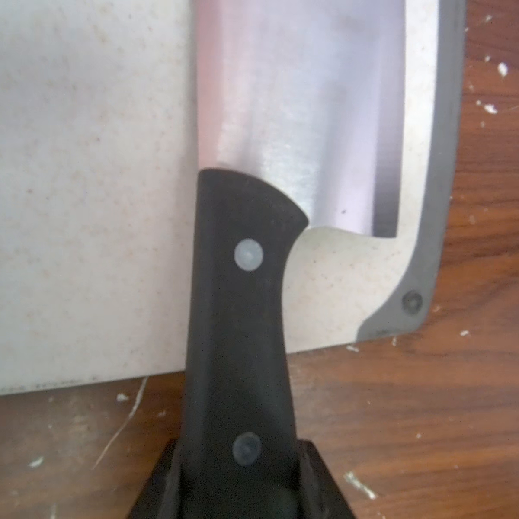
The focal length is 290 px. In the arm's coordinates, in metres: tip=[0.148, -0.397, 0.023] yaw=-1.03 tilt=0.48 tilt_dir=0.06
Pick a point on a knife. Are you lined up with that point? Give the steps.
Knife: at (299, 113)
Where the gripper would land: (242, 442)
Gap right in the image ≈ 0.019 m
Gap up in the image ≈ 0.099 m
Image right, in the arm's axes = (cos(yaw), sin(yaw)) = (cos(-1.03), sin(-1.03)) = (0.515, -0.857)
Image up, in the arm's axes = (-sin(yaw), cos(yaw)) = (0.857, 0.515)
Move = gap right * image right + gap up * image up = 0.019 * (0.515, -0.857) + 0.099 * (0.857, 0.515) = (0.095, 0.035) m
Target = tip + move = (0.148, -0.397) + (0.095, 0.035) = (0.243, -0.362) m
Length of the move = sqrt(0.095^2 + 0.035^2) = 0.101 m
Lined up (within 0.02 m)? 0.101 >= 0.02, so no
